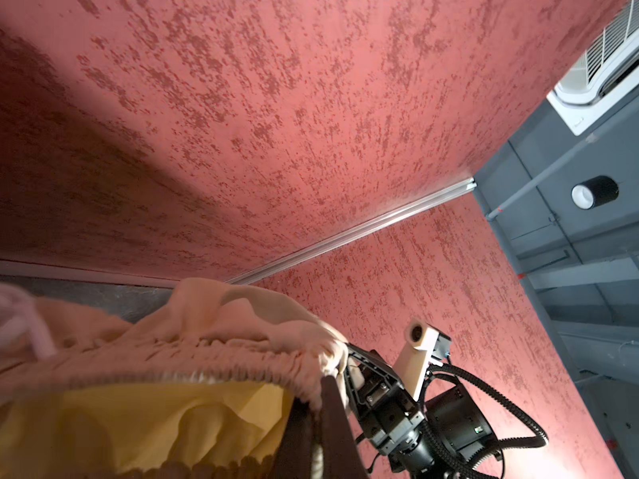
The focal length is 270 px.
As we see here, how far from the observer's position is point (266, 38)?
238mm

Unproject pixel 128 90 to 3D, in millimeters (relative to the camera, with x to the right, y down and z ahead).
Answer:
(-172, -125, 238)

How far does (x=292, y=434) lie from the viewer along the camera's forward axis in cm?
6.9

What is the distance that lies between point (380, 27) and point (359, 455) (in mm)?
319

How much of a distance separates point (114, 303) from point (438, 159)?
0.752 m

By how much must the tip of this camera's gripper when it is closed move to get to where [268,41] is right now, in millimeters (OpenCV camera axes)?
(-45, -217, 147)

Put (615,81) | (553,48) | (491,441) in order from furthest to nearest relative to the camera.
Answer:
(615,81), (553,48), (491,441)

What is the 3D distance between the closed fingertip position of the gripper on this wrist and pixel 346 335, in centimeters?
85.1

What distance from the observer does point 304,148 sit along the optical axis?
0.399 metres

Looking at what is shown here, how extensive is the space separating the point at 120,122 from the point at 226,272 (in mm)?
653

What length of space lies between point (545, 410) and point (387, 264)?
56.6 cm

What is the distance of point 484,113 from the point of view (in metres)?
0.489

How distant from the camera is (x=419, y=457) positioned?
1.127 feet

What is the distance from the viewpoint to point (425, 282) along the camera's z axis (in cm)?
89.1

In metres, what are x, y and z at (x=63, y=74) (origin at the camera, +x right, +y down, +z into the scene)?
(-0.204, -0.123, 0.211)

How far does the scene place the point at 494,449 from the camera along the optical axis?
0.338 m

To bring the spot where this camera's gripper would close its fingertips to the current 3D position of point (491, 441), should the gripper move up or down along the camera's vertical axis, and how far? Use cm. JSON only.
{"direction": "down", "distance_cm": 19.0}

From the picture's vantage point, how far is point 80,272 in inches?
19.65

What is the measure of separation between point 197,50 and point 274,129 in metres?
0.125

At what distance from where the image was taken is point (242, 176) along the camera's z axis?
411 mm

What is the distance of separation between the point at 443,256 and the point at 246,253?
0.631 meters

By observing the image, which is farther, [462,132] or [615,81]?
[615,81]

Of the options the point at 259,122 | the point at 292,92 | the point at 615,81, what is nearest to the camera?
the point at 292,92

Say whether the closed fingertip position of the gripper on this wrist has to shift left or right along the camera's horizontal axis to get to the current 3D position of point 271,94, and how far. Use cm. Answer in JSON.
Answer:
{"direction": "left", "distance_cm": 5.1}

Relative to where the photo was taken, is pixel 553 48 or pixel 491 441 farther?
pixel 553 48

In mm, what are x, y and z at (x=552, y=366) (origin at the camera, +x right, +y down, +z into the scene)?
(668, 340, 782)
